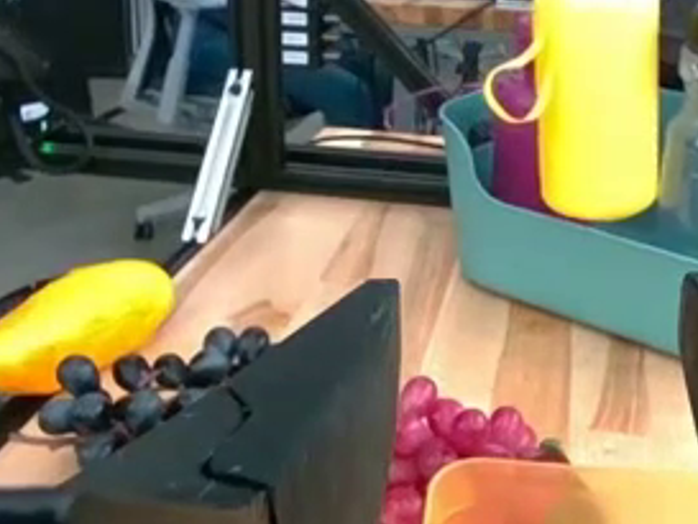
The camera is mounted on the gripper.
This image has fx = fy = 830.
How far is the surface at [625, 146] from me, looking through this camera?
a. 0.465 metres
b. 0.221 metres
a
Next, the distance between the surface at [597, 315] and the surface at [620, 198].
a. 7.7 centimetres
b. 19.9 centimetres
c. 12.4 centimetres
a
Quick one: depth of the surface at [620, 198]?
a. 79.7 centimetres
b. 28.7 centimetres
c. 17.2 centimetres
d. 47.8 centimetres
d
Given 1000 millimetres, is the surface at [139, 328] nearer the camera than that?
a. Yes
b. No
a
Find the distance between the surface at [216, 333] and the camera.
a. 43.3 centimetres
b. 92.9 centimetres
a
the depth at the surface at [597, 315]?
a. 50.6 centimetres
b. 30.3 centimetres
a
